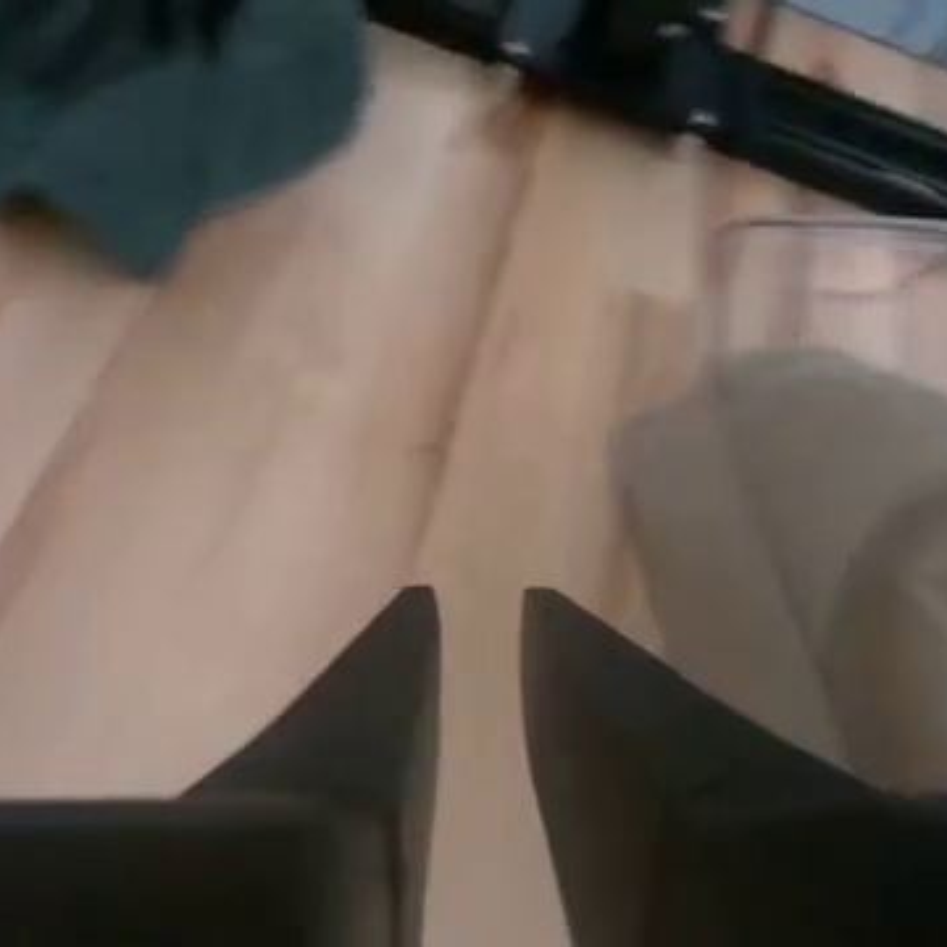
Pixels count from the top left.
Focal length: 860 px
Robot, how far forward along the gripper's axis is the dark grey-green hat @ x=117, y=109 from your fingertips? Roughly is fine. About 26 centimetres
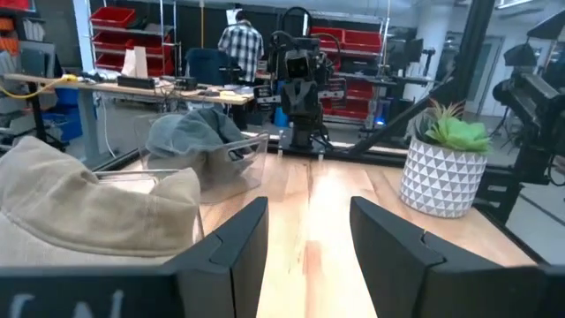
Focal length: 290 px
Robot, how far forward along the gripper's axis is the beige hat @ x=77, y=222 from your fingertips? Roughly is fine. About 8 centimetres
